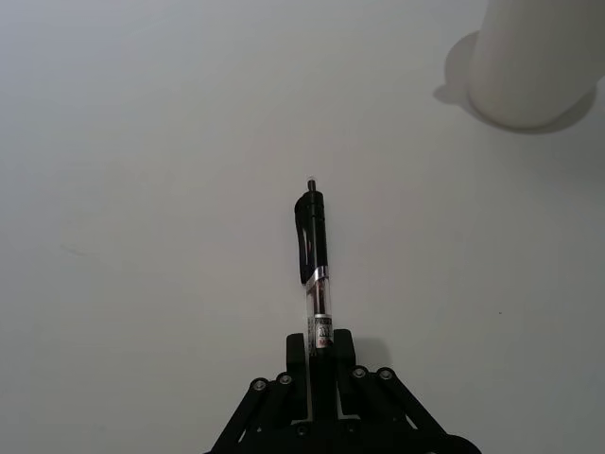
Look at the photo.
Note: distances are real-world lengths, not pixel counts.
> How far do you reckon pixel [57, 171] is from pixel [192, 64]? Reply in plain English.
~0.108 m
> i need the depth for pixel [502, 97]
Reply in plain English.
Depth: 0.204 m.
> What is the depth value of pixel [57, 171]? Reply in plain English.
Maybe 0.220 m.
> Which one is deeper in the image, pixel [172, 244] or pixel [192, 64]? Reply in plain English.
Probably pixel [192, 64].
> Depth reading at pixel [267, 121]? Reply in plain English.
Somewhere near 0.229 m.
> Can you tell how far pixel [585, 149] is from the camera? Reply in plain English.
Around 0.215 m.
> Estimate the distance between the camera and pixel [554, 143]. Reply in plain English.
0.217 m from the camera.
